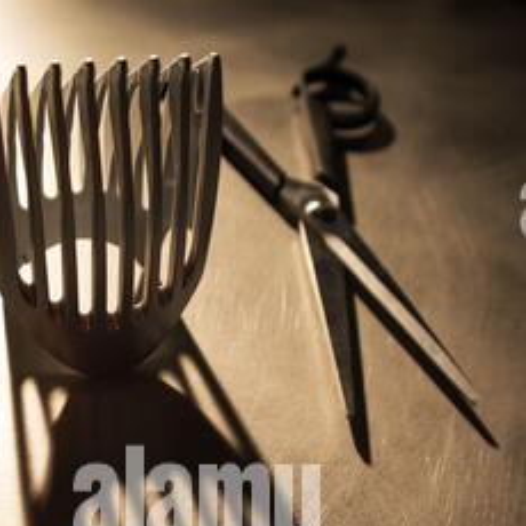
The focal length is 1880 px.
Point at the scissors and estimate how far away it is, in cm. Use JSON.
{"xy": [332, 222], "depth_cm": 65.2}
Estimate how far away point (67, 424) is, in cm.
58.8
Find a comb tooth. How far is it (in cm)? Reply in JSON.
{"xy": [124, 179], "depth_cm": 55.9}
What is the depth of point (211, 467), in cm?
58.1
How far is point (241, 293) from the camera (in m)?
0.643
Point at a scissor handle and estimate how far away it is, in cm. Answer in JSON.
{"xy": [344, 97], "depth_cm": 74.9}
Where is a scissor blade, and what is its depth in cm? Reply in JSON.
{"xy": [332, 309], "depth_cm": 62.3}
